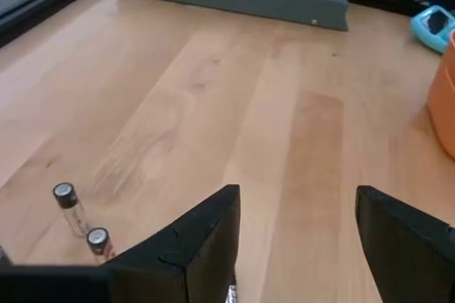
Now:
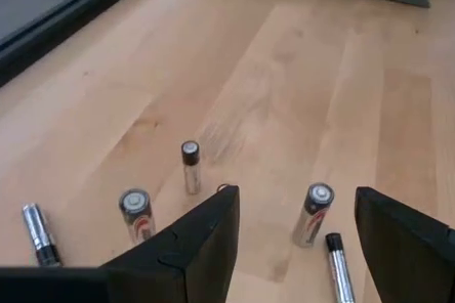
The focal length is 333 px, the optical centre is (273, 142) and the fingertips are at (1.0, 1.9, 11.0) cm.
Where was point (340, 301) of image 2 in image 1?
out of view
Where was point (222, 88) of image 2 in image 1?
[127, 122]
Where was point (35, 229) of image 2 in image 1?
out of view
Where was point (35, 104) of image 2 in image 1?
out of view
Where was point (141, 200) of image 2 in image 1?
out of view
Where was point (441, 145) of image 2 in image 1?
[348, 167]
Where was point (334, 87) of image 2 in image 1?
[246, 114]
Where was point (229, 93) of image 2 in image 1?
[133, 127]
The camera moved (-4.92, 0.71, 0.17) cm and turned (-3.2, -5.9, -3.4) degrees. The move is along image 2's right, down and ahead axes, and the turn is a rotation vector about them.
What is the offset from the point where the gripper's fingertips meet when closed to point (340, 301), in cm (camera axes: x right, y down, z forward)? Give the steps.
Match in image 1: out of view, so can't triangulate
Depth: about 18.2 cm
Right of the camera = (x - centre x) * depth / focal length = (340 - 273) * 18.2 / 333 = 3.7 cm
Down from the camera = (y - centre y) * depth / focal length = (301 - 142) * 18.2 / 333 = 8.7 cm
Offset = (right, down, depth) - fingertips = (3.7, 8.7, 18.2) - (1.0, 1.9, 11.0) = (2.7, 6.8, 7.2) cm
Between the fingers? no
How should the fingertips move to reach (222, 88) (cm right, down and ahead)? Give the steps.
Match in image 1: (127, 122)
Lens distortion: small
Corrected for the turn = (127, 122) rotated by (3.2, 5.9, 3.4) degrees = (167, 97)
Shift in x = 167 - 222 = -55 px
Pixels from centre = 167 - 273 = -106 px
Depth = (focal length * move right - pixels from centre * move ahead) / shift = (333 * (-4.92) - (-106) * 0.17) / (-55) = (-1638.36 - (-18.02)) / (-55) = -1620.34 / (-55) = 29.5 cm
Right of the camera = (x - centre x) * depth / focal length = (222 - 273) * 29.5 / 333 = -4.5 cm
Down from the camera = (y - centre y) * depth / focal length = (88 - 142) * 29.5 / 333 = -4.8 cm
Offset = (right, down, depth) - fingertips = (-4.5, -4.8, 29.5) - (1.0, 1.9, 11.0) = (-5.5, -6.7, 18.5) cm
Between the fingers? no
